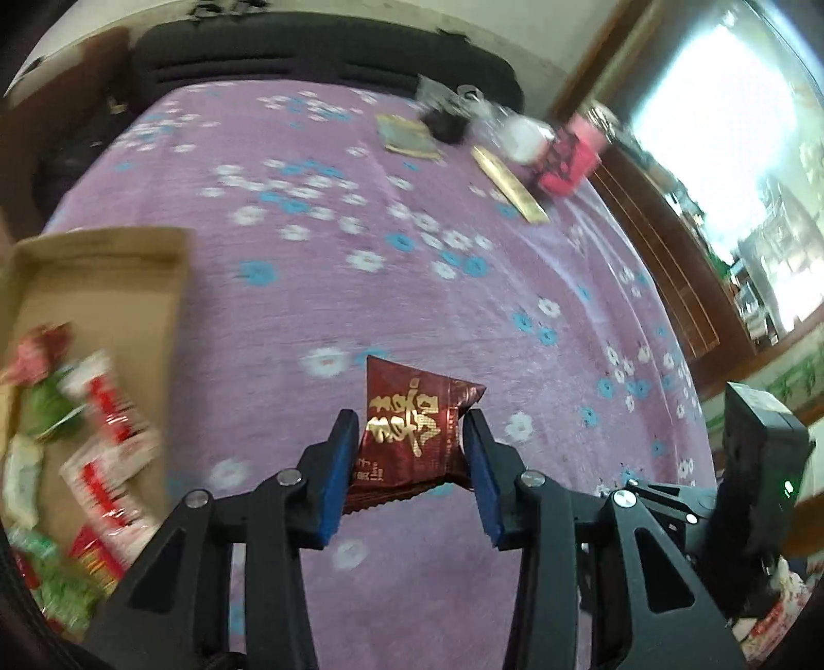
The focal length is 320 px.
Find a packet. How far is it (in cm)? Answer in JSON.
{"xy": [410, 452], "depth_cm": 9.9}
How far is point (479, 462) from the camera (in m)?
0.087
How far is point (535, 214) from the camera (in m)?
0.379
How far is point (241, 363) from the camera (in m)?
0.179
